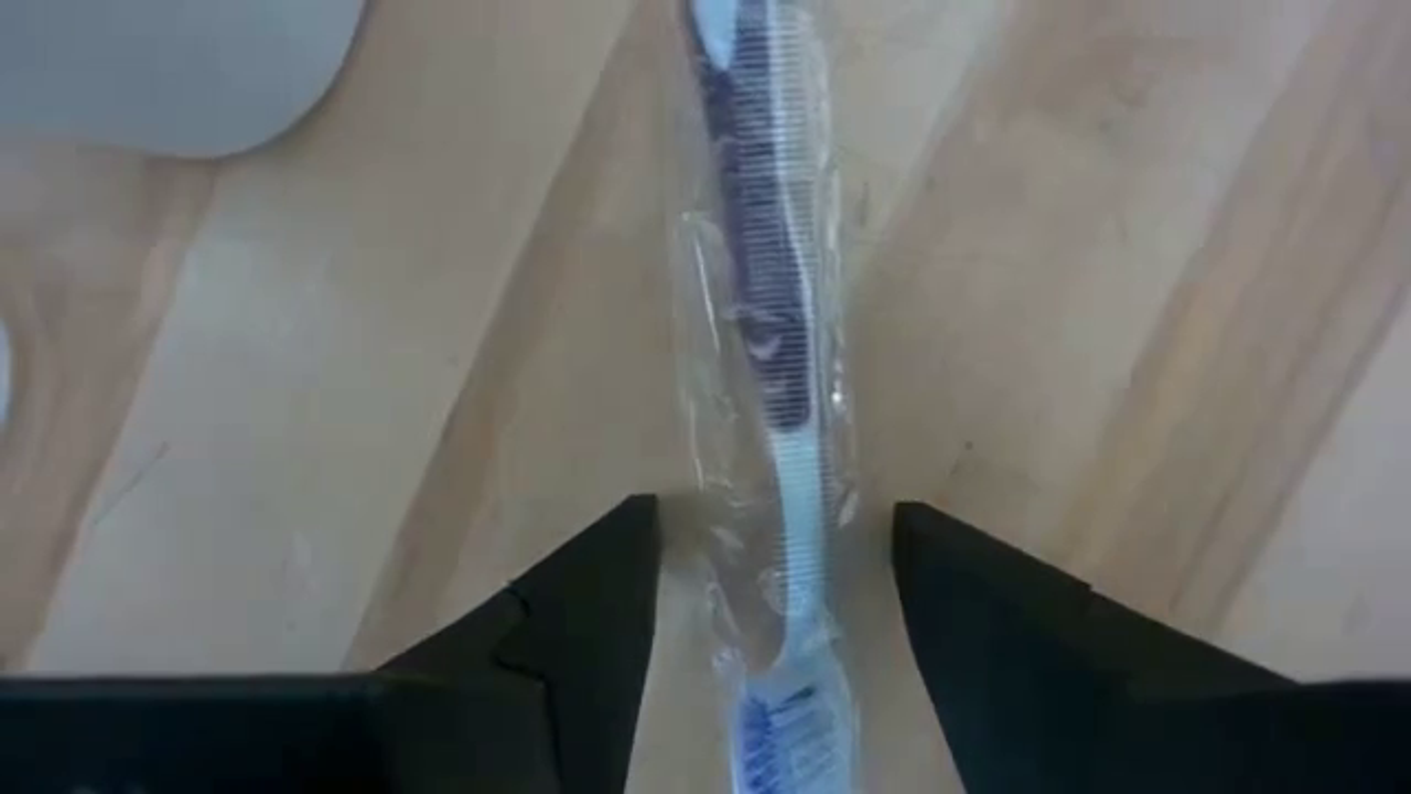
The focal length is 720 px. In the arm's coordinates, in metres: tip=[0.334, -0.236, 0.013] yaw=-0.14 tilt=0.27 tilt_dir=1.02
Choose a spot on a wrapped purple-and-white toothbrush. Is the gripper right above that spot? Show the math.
Wrapped purple-and-white toothbrush: pixel (770, 331)
Where the gripper would land: (777, 528)
Gap right in the image ≈ -0.002 m
Gap up in the image ≈ 0.030 m
Image right, in the arm's axes = (cos(yaw), sin(yaw)) = (cos(-0.14), sin(-0.14)) = (0.990, -0.140)
Image up, in the arm's axes = (-sin(yaw), cos(yaw)) = (0.140, 0.990)
Move = gap right × image right + gap up × image up = -0.002 × (0.990, -0.140) + 0.030 × (0.140, 0.990) = (0.002, 0.030) m
Target = tip + move = (0.334, -0.236) + (0.002, 0.030) = (0.336, -0.206) m
Distance to move = √(0.002² + 0.030²) = 0.030 m
Lined up (within 0.02 m)? 0.030 ≥ 0.02, so no
